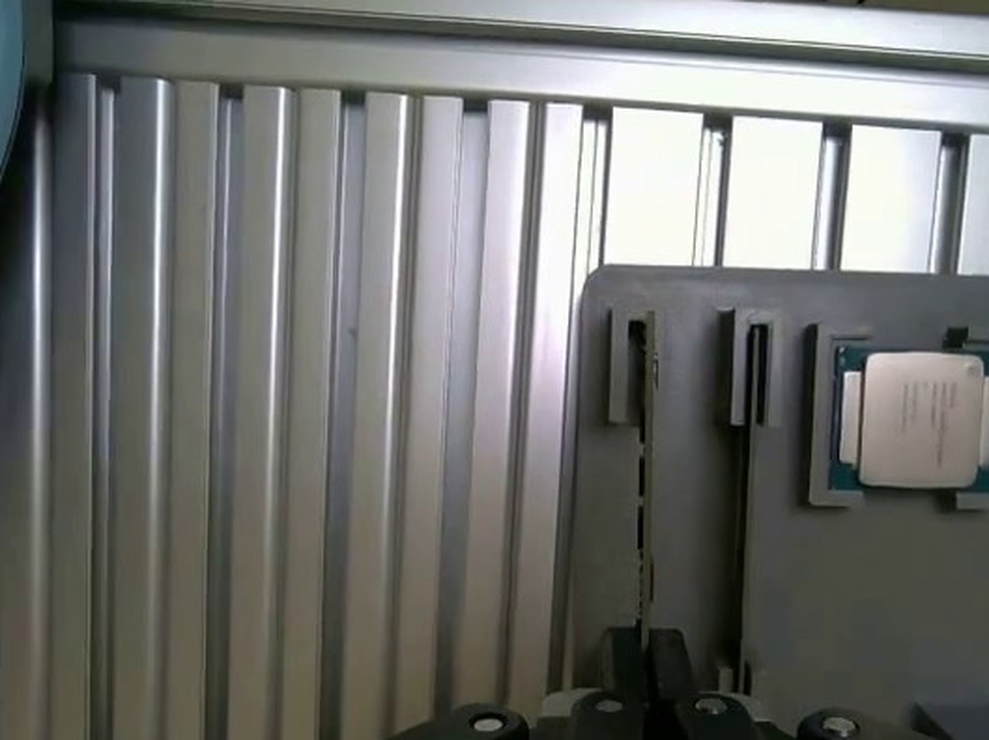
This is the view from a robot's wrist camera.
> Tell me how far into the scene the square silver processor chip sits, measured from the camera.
226 mm
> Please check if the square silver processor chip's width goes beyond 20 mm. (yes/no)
yes
